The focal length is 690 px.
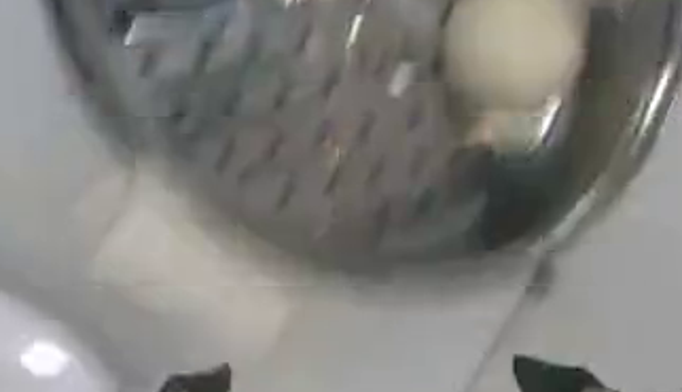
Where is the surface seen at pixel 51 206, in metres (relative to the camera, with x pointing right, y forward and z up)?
(-0.175, 0.418, -0.007)

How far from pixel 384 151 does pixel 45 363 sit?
234 mm

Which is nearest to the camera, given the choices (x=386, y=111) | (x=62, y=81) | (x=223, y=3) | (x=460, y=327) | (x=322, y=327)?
(x=223, y=3)

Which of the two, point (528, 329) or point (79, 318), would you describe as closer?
point (79, 318)

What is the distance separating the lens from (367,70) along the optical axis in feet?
1.116

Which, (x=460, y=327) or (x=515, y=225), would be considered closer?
(x=515, y=225)

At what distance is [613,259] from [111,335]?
0.394 m

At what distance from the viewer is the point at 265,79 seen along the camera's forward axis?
0.319 meters

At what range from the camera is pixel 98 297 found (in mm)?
433

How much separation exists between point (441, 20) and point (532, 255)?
0.423 feet

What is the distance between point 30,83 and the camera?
40.8cm

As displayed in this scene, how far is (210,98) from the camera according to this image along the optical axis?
12.15 inches

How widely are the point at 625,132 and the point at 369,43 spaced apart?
0.130m

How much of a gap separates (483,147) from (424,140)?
0.115 ft

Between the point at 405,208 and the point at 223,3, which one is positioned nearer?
the point at 223,3

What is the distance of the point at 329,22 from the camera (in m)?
0.329

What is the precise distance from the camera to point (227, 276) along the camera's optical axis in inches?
10.37

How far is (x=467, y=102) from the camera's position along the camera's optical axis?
360mm

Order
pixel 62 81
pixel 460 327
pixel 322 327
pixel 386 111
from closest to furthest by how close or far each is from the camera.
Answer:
pixel 386 111
pixel 62 81
pixel 322 327
pixel 460 327

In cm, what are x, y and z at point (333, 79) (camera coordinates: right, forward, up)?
(-0.4, 33.3, 5.6)

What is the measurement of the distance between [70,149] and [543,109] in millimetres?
276

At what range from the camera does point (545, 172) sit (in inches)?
13.45

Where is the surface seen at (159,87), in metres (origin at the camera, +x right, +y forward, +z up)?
(-0.078, 0.298, 0.046)
